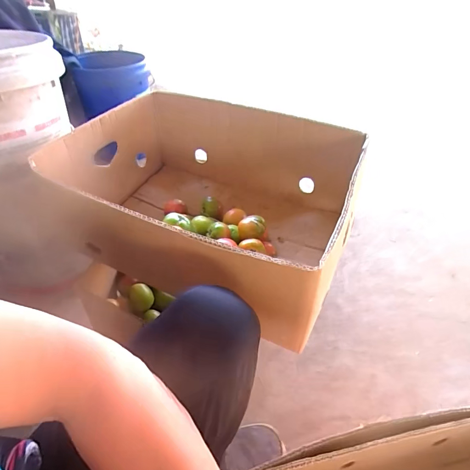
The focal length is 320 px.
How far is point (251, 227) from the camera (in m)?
0.583
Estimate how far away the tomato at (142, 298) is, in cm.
70.4
